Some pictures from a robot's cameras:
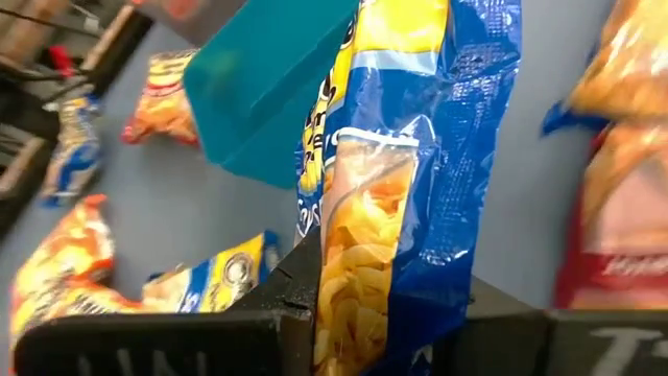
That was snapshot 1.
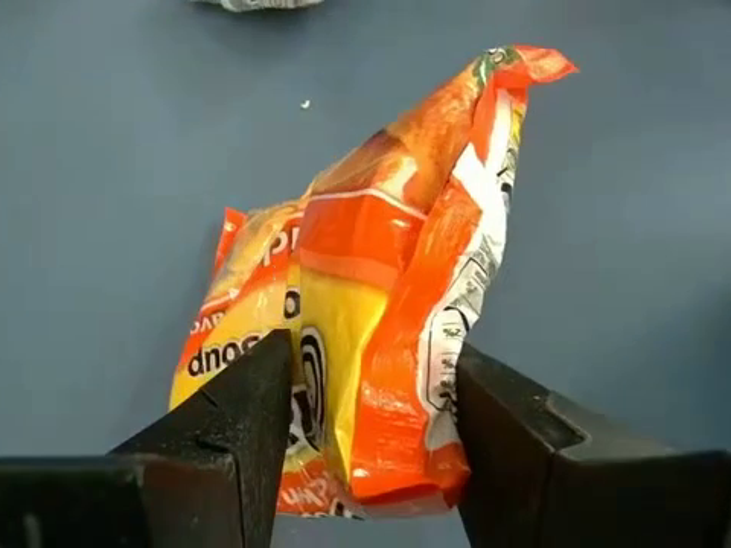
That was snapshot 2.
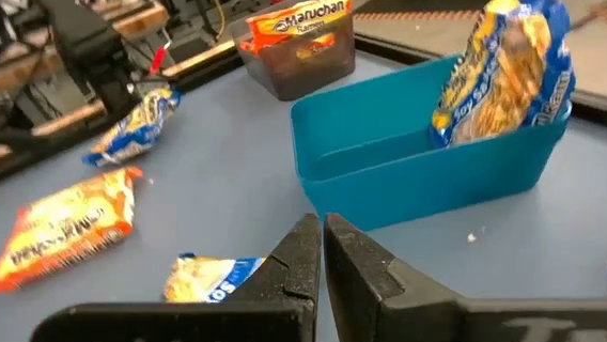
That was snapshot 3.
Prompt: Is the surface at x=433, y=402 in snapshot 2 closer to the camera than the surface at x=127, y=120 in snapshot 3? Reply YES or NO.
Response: YES.

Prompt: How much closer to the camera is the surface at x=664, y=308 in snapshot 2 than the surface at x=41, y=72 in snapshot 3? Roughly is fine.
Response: 45 in.

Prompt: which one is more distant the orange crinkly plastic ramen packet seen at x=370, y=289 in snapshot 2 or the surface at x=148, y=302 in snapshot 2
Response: The surface at x=148, y=302 in snapshot 2.

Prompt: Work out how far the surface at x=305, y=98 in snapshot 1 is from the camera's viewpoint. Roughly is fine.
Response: Roughly 7 in.

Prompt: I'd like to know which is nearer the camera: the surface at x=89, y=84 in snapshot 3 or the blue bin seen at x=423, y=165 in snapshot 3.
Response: The blue bin seen at x=423, y=165 in snapshot 3.

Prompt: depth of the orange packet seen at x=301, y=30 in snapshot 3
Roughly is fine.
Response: Roughly 17 in.

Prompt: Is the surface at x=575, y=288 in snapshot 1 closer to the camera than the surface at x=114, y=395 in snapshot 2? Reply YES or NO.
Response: YES.

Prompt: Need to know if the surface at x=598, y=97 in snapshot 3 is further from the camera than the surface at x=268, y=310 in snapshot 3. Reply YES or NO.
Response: YES.

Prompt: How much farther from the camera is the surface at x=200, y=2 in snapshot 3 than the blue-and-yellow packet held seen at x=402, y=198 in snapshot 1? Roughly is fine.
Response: 150 in.

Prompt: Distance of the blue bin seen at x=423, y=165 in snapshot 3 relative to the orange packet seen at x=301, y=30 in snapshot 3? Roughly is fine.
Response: Roughly 11 in.

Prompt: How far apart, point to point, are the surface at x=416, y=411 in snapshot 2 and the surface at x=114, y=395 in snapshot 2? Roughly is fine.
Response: Roughly 5 in.

